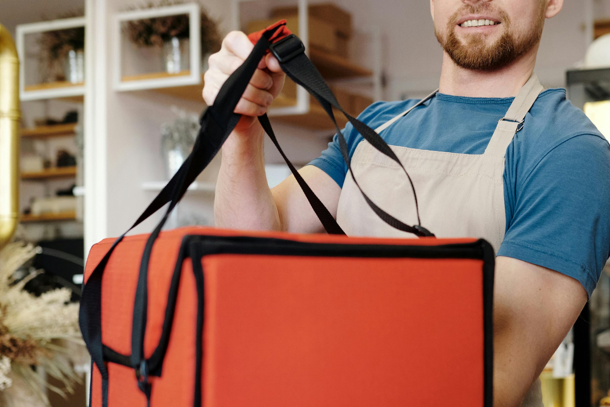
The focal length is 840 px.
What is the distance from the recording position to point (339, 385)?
56cm

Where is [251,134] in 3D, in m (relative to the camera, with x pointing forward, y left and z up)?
(0.91, 0.06, 0.07)

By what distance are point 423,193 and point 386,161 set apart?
0.08 m

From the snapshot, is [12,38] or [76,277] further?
[76,277]

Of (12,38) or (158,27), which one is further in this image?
(158,27)

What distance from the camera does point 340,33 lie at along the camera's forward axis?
4.67 metres

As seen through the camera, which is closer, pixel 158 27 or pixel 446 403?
pixel 446 403

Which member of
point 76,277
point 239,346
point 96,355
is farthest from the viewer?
point 76,277

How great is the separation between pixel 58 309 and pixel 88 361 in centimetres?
89

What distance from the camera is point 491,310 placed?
0.63m

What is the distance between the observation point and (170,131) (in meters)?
3.46

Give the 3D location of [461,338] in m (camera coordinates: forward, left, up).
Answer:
(0.61, -0.11, -0.10)

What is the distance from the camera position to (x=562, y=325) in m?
0.80

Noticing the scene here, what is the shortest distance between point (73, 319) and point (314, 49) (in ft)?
8.11

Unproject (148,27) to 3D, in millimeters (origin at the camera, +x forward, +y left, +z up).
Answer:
(3370, 613, 688)

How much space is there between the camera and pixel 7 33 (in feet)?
8.36

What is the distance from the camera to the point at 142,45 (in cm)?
339

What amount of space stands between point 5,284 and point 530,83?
1.58 m

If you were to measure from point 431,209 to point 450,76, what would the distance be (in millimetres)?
216

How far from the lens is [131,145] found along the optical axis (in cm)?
349

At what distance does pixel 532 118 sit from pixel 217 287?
56 centimetres

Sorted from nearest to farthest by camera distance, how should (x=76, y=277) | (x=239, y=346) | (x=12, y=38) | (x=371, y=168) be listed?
(x=239, y=346) < (x=371, y=168) < (x=12, y=38) < (x=76, y=277)

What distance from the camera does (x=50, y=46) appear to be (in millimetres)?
3247
